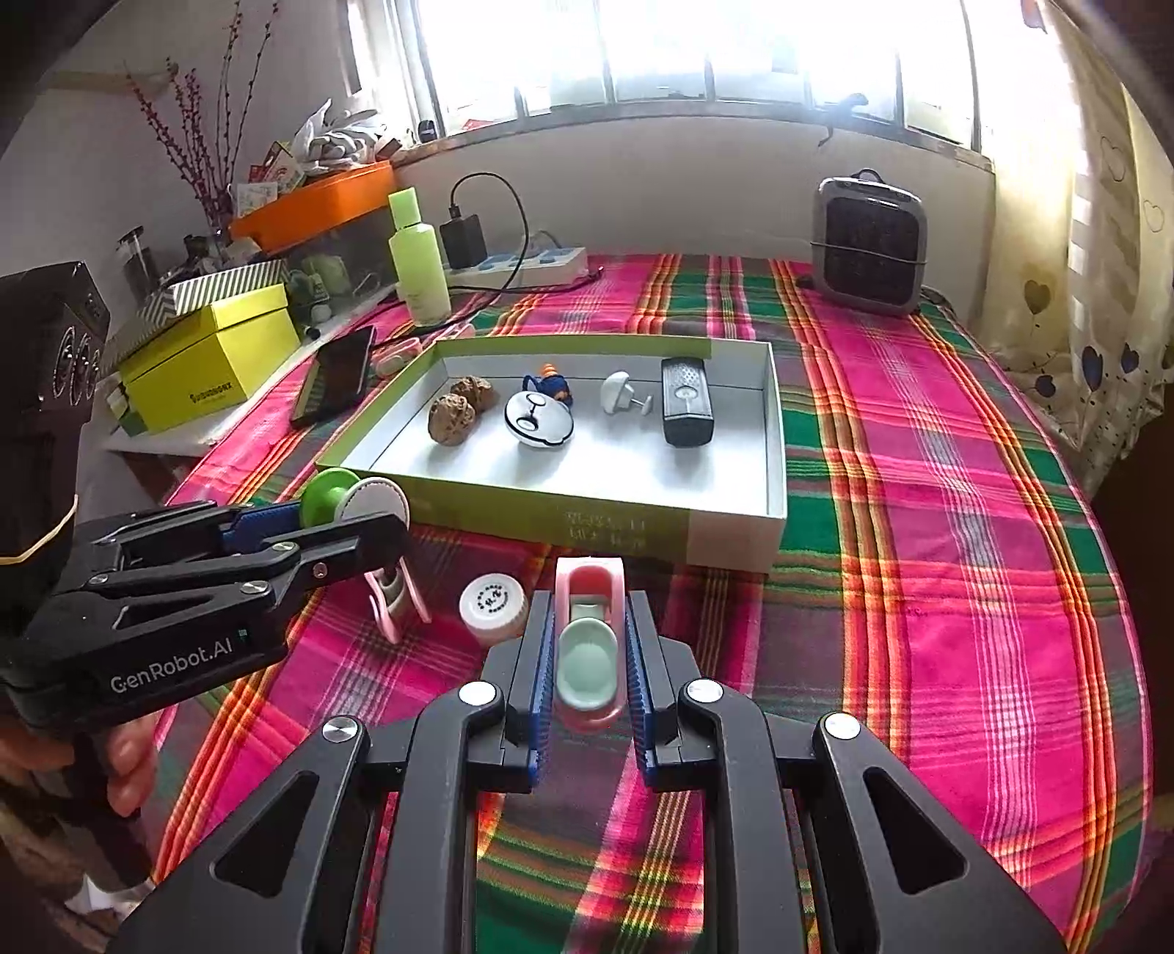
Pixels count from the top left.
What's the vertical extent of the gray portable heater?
12 cm

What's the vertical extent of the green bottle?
15 cm

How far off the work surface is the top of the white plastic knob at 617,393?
3 cm

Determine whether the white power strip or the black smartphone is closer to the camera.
The black smartphone

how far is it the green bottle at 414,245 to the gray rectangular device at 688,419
35 cm

